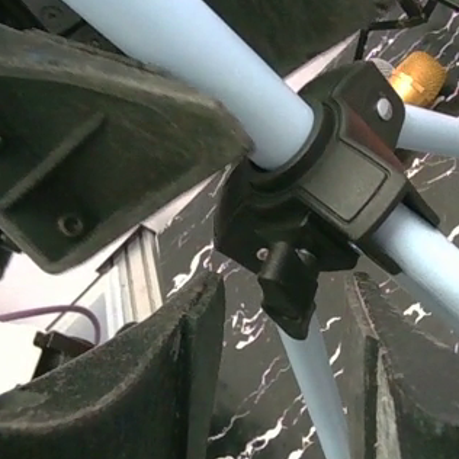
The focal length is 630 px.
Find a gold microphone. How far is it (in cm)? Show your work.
Location: (420, 76)
Opposite edges: (401, 62), (437, 98)
Apparent size = sqrt((437 - 401)^2 + (98 - 62)^2) = 51 px
Physical size ≈ 4.7 cm
Depth = focal length * physical size / apparent size = 630 * 4.7 / 51 = 58.1 cm
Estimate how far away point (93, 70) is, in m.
0.125
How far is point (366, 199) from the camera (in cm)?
13.5
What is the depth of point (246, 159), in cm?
15.2
